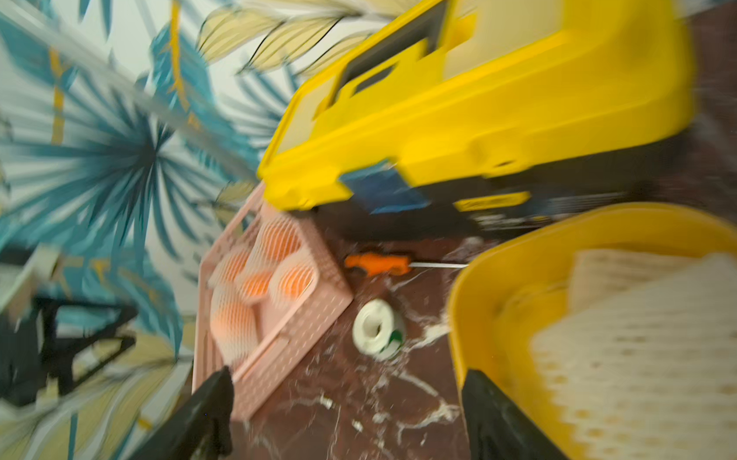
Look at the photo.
How far away from the viewer does the surface at column 18, row 287 sit?
Roughly 25.5 centimeters
Is the surface at column 630, row 68 or the surface at column 475, row 425 the nearer one?
The surface at column 475, row 425
Depth-wise, the surface at column 225, row 431 or the surface at column 285, row 42: which comes first?
The surface at column 225, row 431
Find the depth of the surface at column 21, row 431.
Roughly 46.6 centimeters
Please tell me the depth of the surface at column 101, row 62 as seen from the camera.
Roughly 56.7 centimeters
I'm wondering how far the surface at column 18, row 287 is from the surface at column 285, row 42.
Roughly 43.5 centimeters
how far away is the surface at column 475, row 425 from the surface at column 225, row 431
Roughly 7.5 centimeters
